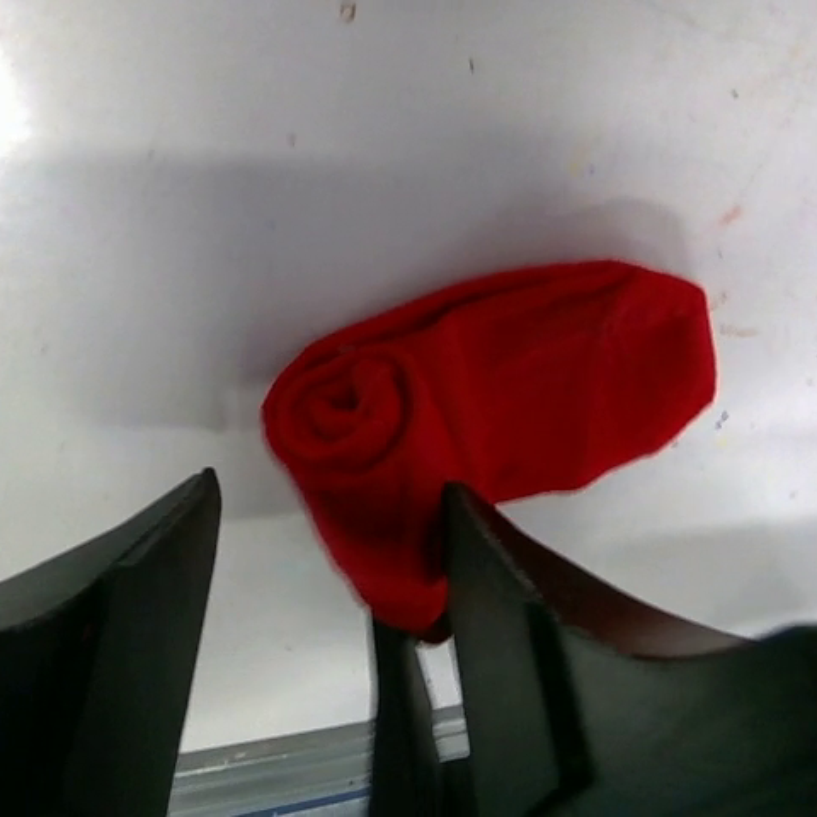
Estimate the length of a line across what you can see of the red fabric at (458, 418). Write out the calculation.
Real size ≈ 9.7 cm
Opposite edges: (319, 529), (645, 269)
Apparent size = √((645 − 319)² + (529 − 269)²) = 417 px
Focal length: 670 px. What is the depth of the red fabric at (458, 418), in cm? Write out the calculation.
Distance = focal length × real size ÷ apparent size = 670 × 9.7 ÷ 417 = 15.6 cm
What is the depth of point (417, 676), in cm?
18.0
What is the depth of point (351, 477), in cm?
14.2
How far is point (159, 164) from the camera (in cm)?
11.9
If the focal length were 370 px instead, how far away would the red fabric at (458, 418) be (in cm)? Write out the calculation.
Distance = focal length × real size ÷ apparent size = 370 × 9.7 ÷ 417 = 8.6 cm
